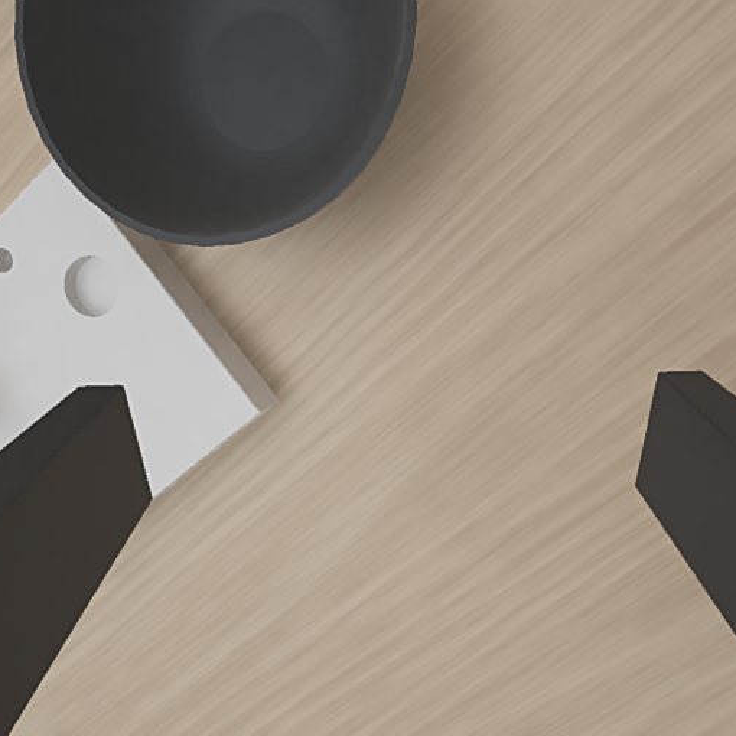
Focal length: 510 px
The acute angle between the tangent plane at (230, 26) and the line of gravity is 87°.
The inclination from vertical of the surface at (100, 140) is 23°.
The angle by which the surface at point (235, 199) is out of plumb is 42°.
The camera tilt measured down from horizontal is 74°.
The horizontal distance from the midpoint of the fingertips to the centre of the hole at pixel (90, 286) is 14 cm.
